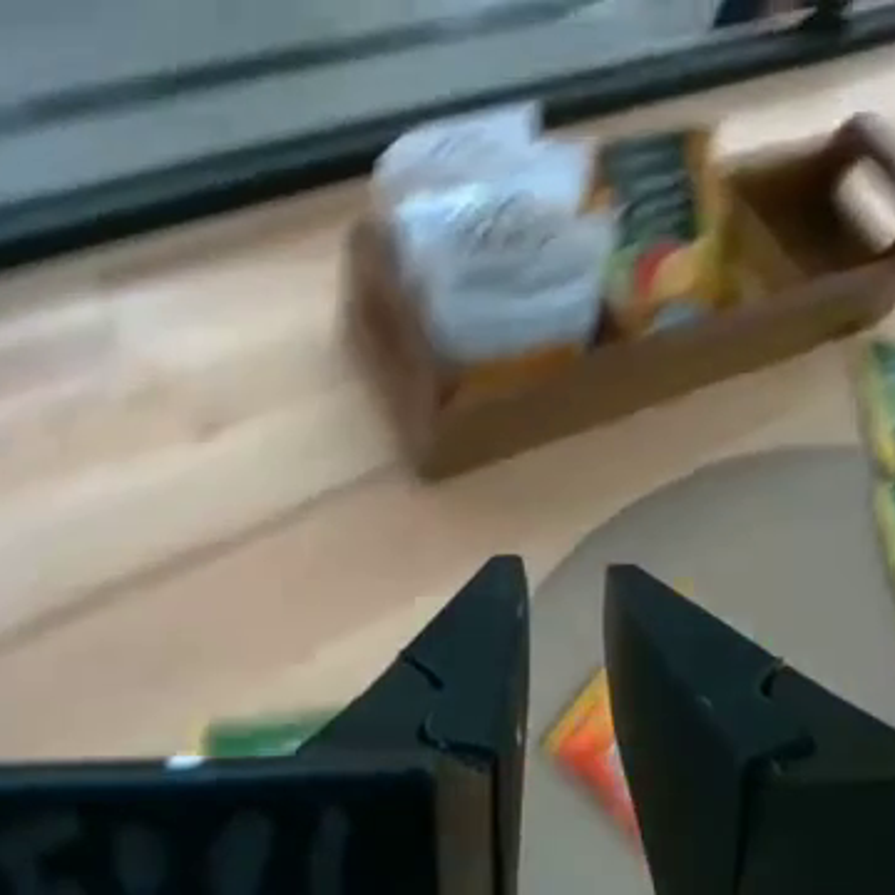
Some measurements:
side shift to align with the orange sachet located at (582, 747) = 0.6 inches to the right
vertical error from the gripper's centerline to the orange sachet located at (582, 747), wrist view = 4.7 inches down
forward end effector travel left to the orange sachet located at (582, 747) = 4.5 inches
